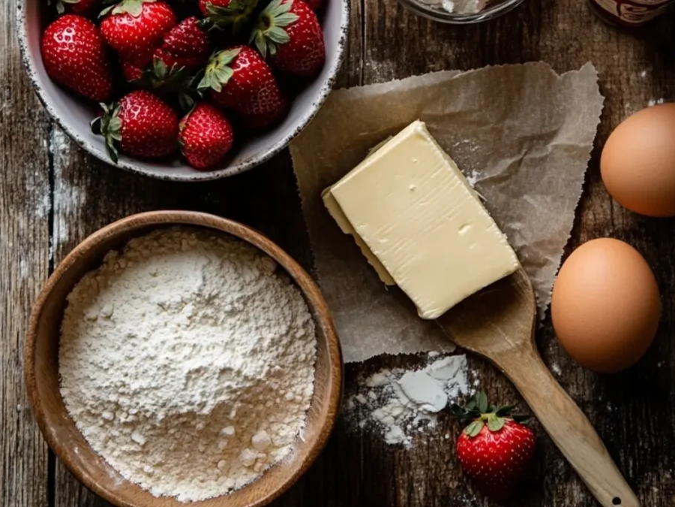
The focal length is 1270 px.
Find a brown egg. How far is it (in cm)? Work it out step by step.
Pixel: (606, 305)
Endpoints: (604, 238), (606, 371)
Span in pixels = √((606 - 604)² + (371 - 238)²) = 133 px
True span ≈ 5.4 cm
Depth = focal length · true span / span in pixels = 1270 · 5.4 / 133 = 51.6 cm
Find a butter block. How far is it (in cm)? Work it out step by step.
Pixel: (420, 222)
Endpoints: (364, 161), (480, 288)
Span in pixels = √((480 - 364)² + (288 - 161)²) = 172 px
True span ≈ 7.3 cm
Depth = focal length · true span / span in pixels = 1270 · 7.3 / 172 = 53.9 cm
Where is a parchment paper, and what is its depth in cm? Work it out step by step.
Pixel: (488, 148)
Endpoints: (318, 275), (596, 76)
Span in pixels = √((596 - 318)² + (275 - 76)²) = 342 px
True span ≈ 14.9 cm
Depth = focal length · true span / span in pixels = 1270 · 14.9 / 342 = 55.3 cm
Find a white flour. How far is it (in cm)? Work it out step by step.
Pixel: (188, 362)
Endpoints: (148, 235), (227, 491)
Span in pixels = √((227 - 148)² + (491 - 235)²) = 268 px
True span ≈ 11.1 cm
Depth = focal length · true span / span in pixels = 1270 · 11.1 / 268 = 52.6 cm
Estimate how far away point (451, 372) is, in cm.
55.6
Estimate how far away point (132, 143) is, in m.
0.51
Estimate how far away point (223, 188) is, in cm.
55.5
